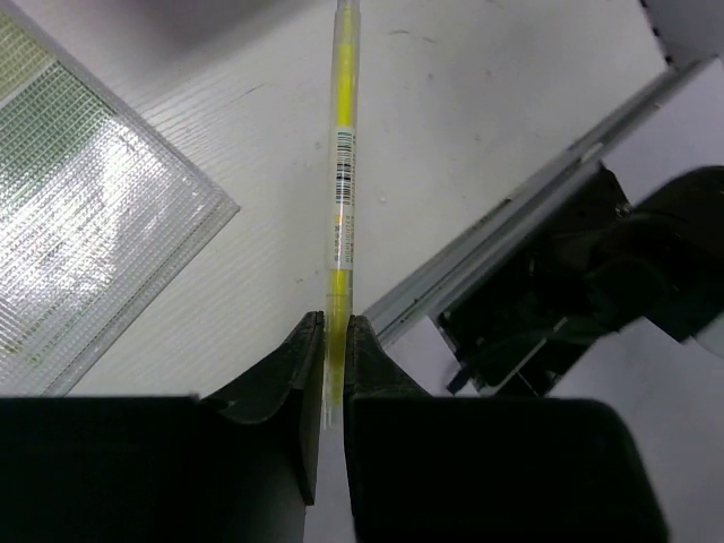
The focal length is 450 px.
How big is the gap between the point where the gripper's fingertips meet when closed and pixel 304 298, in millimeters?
134

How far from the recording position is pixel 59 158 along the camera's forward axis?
0.232m

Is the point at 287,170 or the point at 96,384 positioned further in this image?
the point at 287,170

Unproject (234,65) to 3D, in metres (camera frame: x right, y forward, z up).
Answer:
(-0.071, 0.265, 0.127)

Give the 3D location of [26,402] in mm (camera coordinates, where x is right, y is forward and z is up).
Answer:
(-26, 35, -10)

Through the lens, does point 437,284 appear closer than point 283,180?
No

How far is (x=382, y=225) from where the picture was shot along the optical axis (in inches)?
11.81

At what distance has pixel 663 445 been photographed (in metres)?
0.400

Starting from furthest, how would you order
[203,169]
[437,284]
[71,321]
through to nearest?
[437,284] > [203,169] > [71,321]

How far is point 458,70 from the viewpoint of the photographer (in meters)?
0.321

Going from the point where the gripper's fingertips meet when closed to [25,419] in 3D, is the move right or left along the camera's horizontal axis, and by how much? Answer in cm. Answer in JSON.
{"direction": "left", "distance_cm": 2.0}

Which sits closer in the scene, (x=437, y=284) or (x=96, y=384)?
(x=96, y=384)

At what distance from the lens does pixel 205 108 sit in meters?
0.260

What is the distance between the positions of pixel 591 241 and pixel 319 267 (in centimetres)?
17.7

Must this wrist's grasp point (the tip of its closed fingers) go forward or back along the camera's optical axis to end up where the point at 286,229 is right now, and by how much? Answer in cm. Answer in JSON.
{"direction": "forward", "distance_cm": 12.8}

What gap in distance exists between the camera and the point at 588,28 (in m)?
0.366

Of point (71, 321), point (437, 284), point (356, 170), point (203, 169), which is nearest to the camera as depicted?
point (71, 321)

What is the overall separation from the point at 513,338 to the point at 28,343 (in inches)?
12.03

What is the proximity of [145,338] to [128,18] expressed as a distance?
7.06 inches

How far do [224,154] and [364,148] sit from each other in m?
0.091

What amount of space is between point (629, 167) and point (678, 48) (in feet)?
0.517

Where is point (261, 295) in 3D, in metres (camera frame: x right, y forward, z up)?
(-0.056, 0.272, -0.012)

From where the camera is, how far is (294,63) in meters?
0.278

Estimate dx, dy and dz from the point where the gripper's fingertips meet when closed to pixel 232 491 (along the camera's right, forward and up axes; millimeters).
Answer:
(-8, -101, -7)

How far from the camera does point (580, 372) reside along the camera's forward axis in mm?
363

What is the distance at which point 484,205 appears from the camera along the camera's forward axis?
33.0cm

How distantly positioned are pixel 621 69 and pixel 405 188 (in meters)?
0.240
